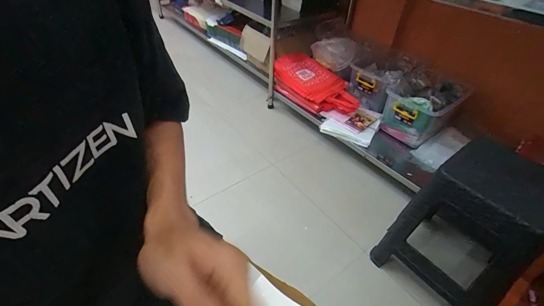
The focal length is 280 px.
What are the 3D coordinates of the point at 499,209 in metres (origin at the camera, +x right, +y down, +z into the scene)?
(0.784, 0.195, 0.980)

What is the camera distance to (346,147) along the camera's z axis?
1.439m

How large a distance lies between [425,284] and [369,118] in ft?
2.599

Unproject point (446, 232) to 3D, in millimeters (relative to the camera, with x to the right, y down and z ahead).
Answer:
(705, 320, 1151)

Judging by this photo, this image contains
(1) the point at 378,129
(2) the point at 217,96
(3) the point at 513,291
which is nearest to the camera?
(3) the point at 513,291

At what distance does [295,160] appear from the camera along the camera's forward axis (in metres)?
1.788

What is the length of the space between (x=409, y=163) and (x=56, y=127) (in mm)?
1378

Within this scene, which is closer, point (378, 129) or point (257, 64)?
point (378, 129)

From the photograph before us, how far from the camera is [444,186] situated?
104.5 cm

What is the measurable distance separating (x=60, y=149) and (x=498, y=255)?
134.0 cm

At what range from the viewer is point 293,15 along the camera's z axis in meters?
1.862

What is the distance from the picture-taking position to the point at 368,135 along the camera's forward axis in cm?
138.0

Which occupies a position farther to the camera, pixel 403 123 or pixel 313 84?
pixel 313 84

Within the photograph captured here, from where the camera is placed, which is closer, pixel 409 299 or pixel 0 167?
pixel 0 167

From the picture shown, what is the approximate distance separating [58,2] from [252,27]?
1659 mm

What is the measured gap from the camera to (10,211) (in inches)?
7.98

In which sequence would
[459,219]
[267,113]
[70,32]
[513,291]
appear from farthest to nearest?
[267,113] → [459,219] → [513,291] → [70,32]

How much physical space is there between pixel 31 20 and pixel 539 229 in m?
1.360

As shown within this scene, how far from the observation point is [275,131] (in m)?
1.792

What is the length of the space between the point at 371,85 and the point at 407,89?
0.213m

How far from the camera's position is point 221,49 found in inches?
86.24

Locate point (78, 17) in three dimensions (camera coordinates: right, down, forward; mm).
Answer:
(-255, -179, 376)

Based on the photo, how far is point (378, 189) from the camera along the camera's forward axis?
1.386 metres
